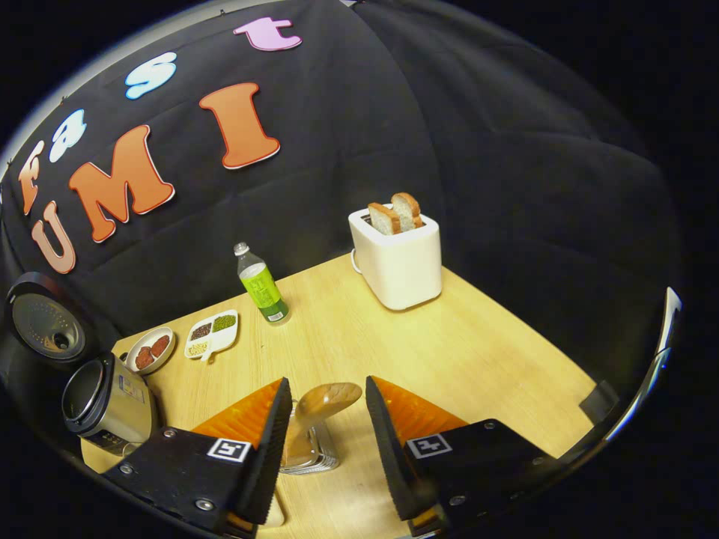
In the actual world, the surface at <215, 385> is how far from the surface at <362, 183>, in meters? About 0.717 meters apart.
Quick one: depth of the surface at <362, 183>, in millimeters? Roughly 693 millimeters from the viewpoint.
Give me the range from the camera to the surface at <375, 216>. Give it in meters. I'd estimate 0.449 meters.
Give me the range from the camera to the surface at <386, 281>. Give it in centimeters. Its depth is about 41.6 centimeters.
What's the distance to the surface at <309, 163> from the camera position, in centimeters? 61.1 centimeters from the camera.
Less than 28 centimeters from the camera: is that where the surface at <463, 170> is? nope
